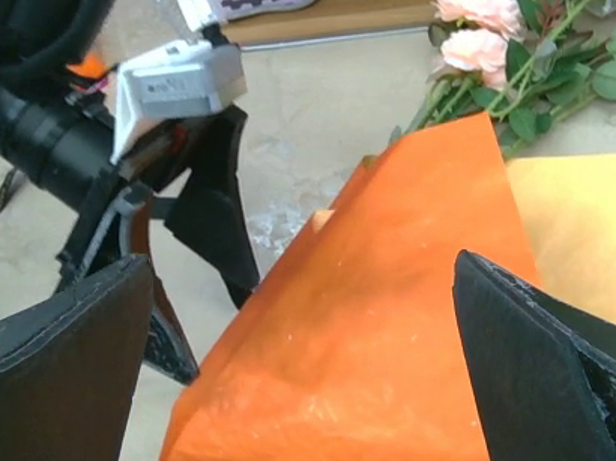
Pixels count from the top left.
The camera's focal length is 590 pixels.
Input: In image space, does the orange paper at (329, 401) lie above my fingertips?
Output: nope
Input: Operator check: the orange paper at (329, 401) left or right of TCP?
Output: right
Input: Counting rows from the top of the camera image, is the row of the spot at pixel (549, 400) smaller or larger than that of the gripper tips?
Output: larger
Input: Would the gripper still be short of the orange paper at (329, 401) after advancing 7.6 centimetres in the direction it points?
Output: nope
